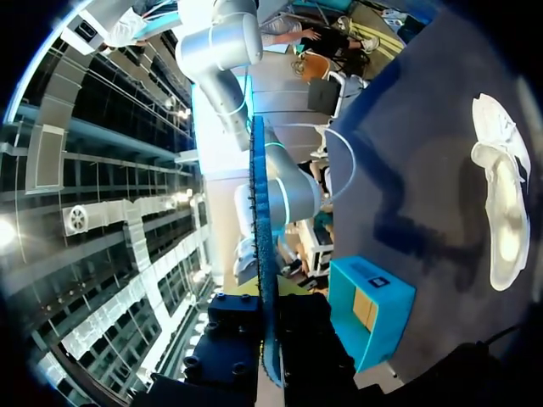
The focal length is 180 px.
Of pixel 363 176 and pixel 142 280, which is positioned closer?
pixel 363 176

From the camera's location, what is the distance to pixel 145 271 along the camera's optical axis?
11.346 feet

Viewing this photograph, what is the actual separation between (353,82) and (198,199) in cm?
676.3

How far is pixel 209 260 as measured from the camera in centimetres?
674.7

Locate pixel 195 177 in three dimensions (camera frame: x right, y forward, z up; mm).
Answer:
(-3005, 6794, 1219)

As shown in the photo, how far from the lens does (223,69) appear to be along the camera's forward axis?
0.288m

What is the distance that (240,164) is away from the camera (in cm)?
193.6

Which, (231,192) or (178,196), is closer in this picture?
(231,192)

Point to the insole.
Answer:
(261,246)

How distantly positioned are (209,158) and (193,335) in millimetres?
5753

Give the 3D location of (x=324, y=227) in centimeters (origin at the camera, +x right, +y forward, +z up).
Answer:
(60.3, 190.4, -22.0)

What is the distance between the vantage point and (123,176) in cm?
365.6

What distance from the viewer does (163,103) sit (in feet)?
14.962

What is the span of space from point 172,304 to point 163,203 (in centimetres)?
325.5

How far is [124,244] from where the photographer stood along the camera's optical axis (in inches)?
134.15

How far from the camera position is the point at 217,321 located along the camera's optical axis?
6.8cm

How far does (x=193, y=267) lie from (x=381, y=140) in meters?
7.021

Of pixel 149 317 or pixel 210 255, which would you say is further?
pixel 210 255
